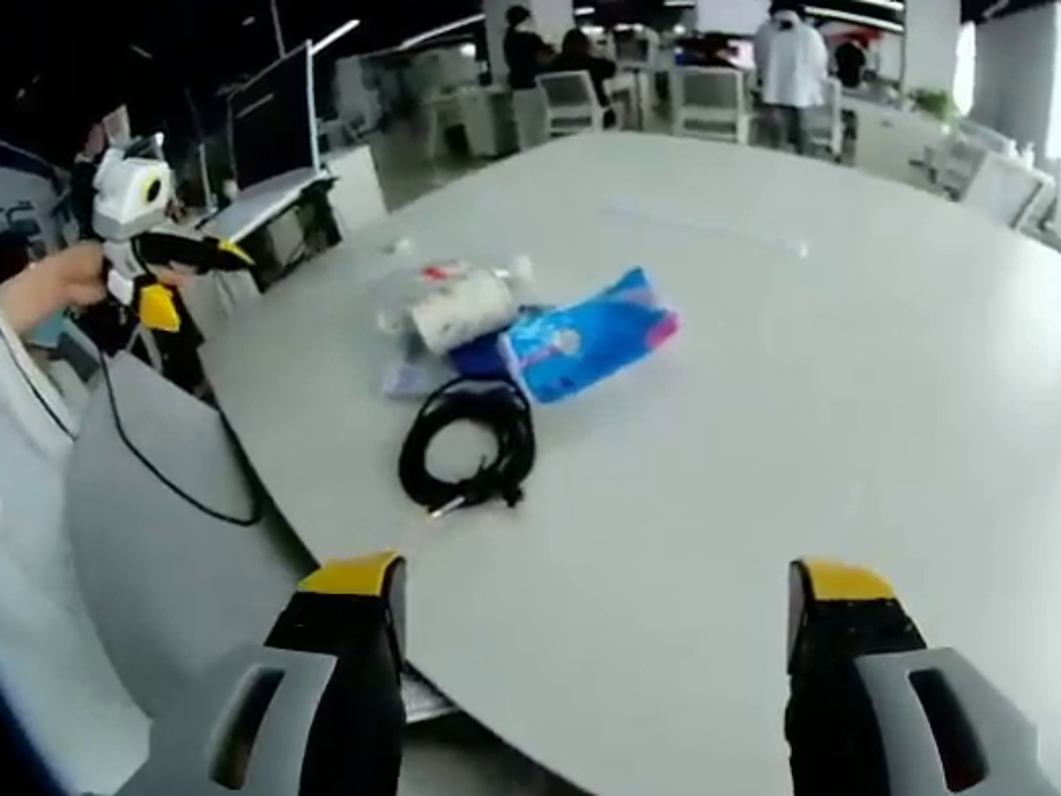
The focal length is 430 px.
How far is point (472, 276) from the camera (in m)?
0.365
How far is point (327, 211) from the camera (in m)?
0.725
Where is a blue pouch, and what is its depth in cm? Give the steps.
Location: (564, 350)
Opposite edges: (512, 373), (655, 302)
Apparent span = sqrt((655 - 512)^2 + (373 - 302)^2) = 160 px
Physical span ≈ 12.9 cm
Distance = focal length * physical span / apparent span = 430 * 12.9 / 160 = 34.7 cm
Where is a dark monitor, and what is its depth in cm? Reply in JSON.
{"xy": [270, 111], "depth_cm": 50.8}
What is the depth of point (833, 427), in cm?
29.8
